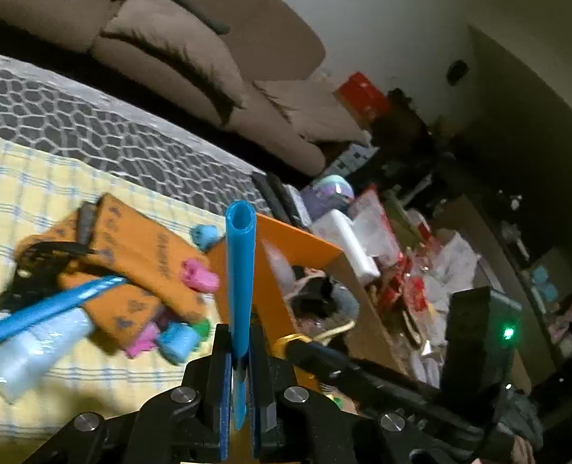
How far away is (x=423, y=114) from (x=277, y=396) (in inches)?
133.84

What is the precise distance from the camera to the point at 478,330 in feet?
0.494

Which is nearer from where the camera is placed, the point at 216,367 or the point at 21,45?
the point at 216,367

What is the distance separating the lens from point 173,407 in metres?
0.067

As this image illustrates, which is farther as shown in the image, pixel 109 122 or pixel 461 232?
pixel 461 232

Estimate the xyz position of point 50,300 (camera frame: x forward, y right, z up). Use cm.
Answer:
(15.9, -15.4, -4.3)

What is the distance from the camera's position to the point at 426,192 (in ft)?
10.412

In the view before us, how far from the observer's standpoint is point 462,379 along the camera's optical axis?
0.478 feet

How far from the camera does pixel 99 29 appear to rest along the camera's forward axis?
0.643 meters

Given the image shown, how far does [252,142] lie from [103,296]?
1143 millimetres

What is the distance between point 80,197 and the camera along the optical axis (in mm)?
272

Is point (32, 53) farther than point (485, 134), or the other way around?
point (485, 134)

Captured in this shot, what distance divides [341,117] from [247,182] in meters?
1.157

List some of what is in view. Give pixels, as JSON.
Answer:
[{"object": "blue hanger", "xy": [241, 282]}]

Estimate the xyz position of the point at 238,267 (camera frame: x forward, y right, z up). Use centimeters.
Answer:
(7.5, -1.2, -0.9)

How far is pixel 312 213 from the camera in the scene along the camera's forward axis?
80.0 centimetres

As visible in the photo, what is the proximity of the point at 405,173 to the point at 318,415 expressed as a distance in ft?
10.678

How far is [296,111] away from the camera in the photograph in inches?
59.35
